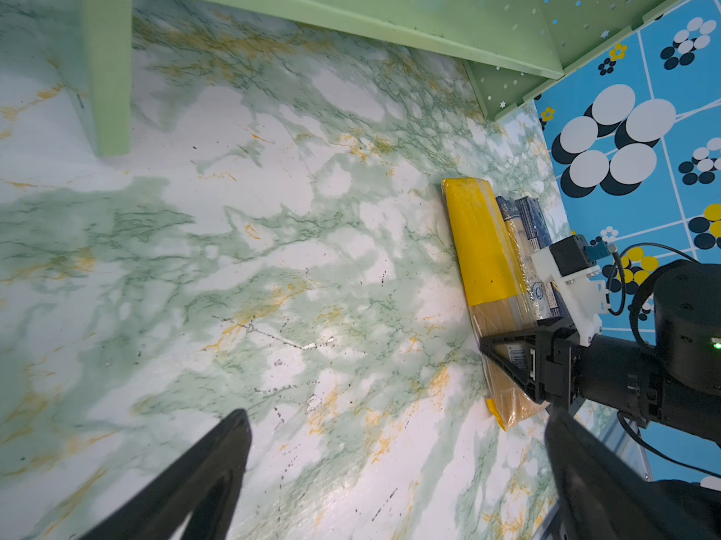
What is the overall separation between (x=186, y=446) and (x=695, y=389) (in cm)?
32.4

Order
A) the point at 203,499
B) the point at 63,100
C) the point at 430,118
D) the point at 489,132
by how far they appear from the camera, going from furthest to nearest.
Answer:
the point at 489,132 > the point at 430,118 > the point at 63,100 > the point at 203,499

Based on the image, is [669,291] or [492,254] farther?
[492,254]

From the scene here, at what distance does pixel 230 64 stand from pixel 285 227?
0.409 ft

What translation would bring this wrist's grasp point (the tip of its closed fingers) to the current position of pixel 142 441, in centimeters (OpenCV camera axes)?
(-11.9, 3.5, 7.2)

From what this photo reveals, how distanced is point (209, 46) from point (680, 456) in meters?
0.940

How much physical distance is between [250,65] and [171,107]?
7.5 centimetres

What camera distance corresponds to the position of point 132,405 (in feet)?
0.557

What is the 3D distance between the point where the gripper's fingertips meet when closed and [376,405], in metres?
0.164

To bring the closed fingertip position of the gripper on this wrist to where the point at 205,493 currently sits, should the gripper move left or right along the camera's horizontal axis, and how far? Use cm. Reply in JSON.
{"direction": "left", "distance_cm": 5.1}

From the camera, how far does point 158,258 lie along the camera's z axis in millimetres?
187

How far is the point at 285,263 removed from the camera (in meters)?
0.230

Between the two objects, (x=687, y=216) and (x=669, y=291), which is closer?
(x=669, y=291)

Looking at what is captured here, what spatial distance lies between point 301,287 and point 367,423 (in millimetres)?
112

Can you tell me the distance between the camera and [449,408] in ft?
0.976

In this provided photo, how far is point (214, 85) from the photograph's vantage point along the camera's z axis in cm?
22.5

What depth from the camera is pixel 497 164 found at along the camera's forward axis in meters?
0.477

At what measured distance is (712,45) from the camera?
459mm

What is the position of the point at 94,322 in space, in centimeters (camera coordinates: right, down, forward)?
(-13.1, 2.4, 16.7)

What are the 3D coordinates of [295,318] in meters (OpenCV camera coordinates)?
(-0.045, 0.032, 0.227)

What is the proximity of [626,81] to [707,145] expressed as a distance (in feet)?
0.646

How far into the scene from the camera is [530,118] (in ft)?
2.058

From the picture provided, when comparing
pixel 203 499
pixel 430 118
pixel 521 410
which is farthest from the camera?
pixel 430 118

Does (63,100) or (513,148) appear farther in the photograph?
(513,148)

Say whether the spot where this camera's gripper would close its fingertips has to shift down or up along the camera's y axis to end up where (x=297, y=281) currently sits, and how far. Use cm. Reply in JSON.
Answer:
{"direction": "up", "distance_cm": 3.8}

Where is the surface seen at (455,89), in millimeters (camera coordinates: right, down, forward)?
(149, -264, 445)

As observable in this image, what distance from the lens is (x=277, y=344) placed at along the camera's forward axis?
8.50 inches
